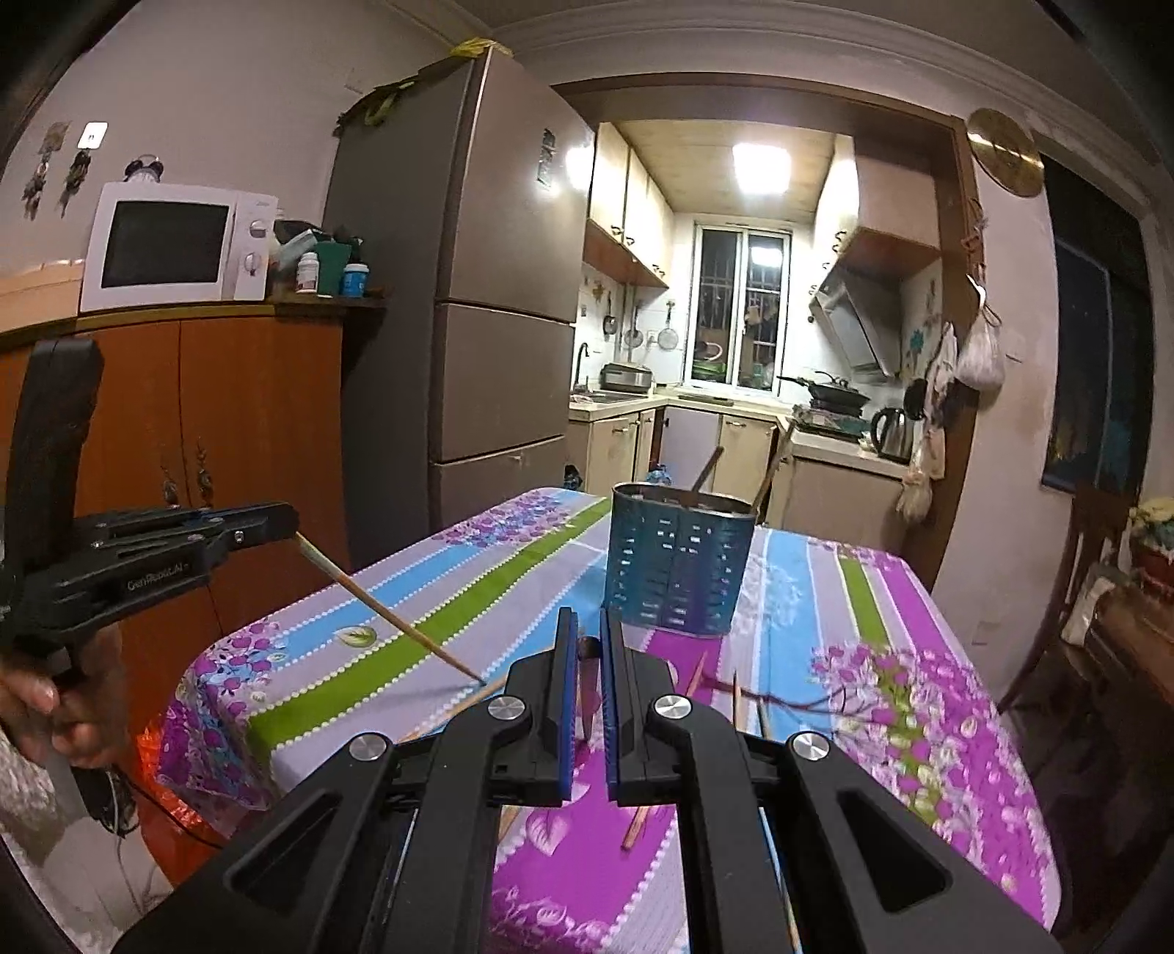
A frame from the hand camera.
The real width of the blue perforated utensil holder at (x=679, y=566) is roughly 14.7 centimeters.
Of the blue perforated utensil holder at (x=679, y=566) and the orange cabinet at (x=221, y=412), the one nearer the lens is the blue perforated utensil holder.
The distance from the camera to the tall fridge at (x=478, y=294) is 91.6 centimeters.
